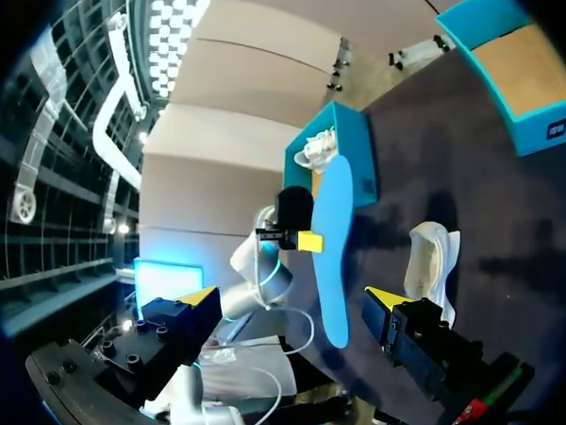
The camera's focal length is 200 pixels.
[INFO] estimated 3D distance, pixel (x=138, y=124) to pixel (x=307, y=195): 7.22 m
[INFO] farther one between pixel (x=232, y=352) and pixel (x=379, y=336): pixel (x=232, y=352)
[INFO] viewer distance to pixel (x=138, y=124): 4.82 m
